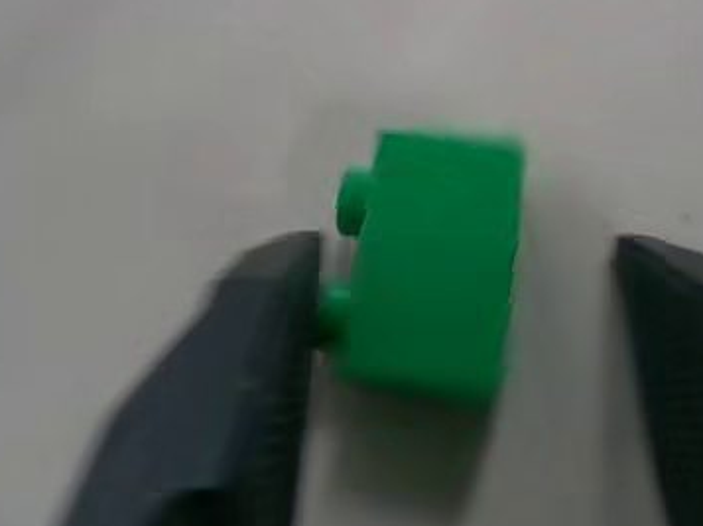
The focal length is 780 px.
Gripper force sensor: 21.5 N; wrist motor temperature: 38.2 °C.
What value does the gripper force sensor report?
21.5 N
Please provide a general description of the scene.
A green plastic brick with two visible studs on its left side rests on a plain, pale grey surface. Dark gripper fingers appear on either side of it, and the image is somewhat blurred.
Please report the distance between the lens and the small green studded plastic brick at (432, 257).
9.6cm
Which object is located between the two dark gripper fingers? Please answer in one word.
Brick
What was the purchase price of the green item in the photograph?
The purchase price cannot be determined from the photograph.
